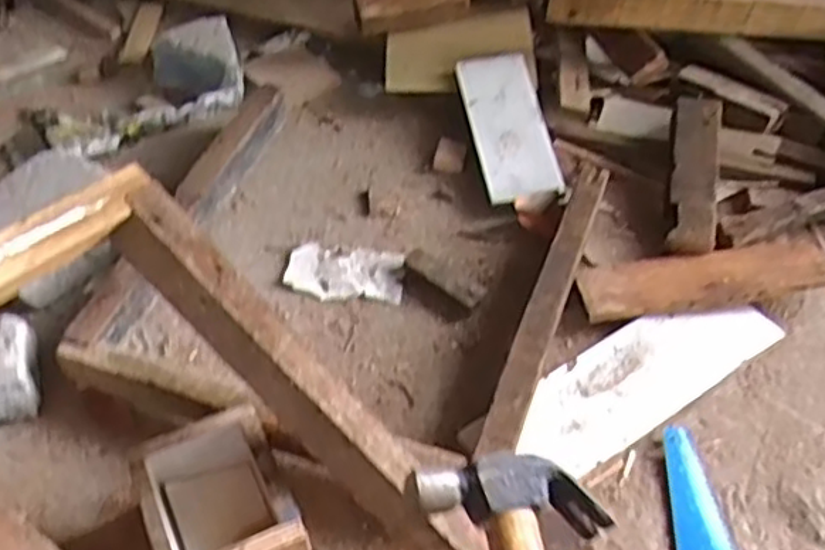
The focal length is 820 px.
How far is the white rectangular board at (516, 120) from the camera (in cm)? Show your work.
Endpoints: (489, 56), (528, 197)
True size ~ 20.7 cm
Apparent size = sqrt((528 - 489)**2 + (197 - 56)**2) = 146 px
Depth = focal length * true size / apparent size = 820 * 20.7 / 146 = 116.3 cm
